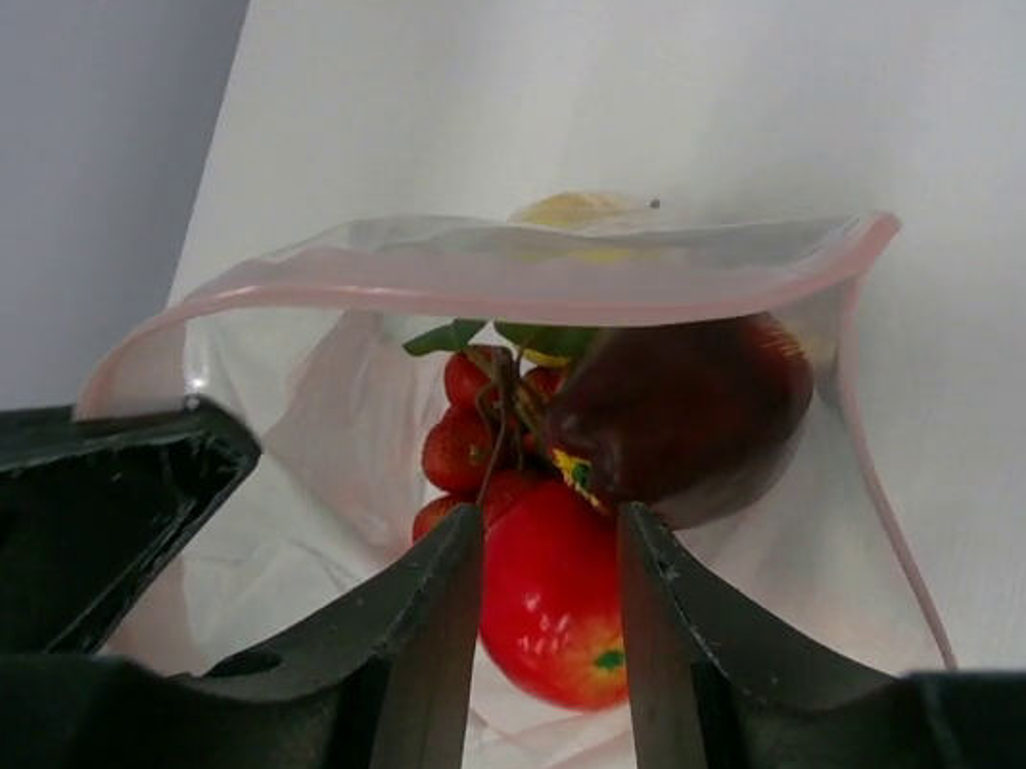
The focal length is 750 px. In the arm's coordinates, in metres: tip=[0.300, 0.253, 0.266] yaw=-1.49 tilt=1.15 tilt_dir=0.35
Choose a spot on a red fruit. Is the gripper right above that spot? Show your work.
Red fruit: at (553, 628)
Spot straight below the gripper: (814, 550)
Error right in the image ≈ -0.060 m
Error up in the image ≈ -0.030 m
Image right, in the arm's axes = (cos(yaw), sin(yaw)) = (cos(-1.49), sin(-1.49)) = (0.081, -0.997)
Image up, in the arm's axes = (-sin(yaw), cos(yaw)) = (0.997, 0.081)
Move = error right × image right + error up × image up = -0.060 × (0.081, -0.997) + (-0.030) × (0.997, 0.081) = (-0.035, 0.057) m
New position = tip + move = (0.300, 0.253) + (-0.035, 0.057) = (0.265, 0.310) m
Length of the move = √((-0.035)² + 0.057²) = 0.067 m
Lined up (within 0.02 m)? 0.067 ≥ 0.02, so no
